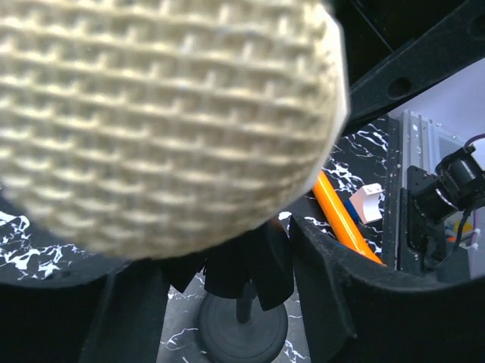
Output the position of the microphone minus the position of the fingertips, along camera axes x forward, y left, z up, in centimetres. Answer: (-10.0, 1.0, 2.8)
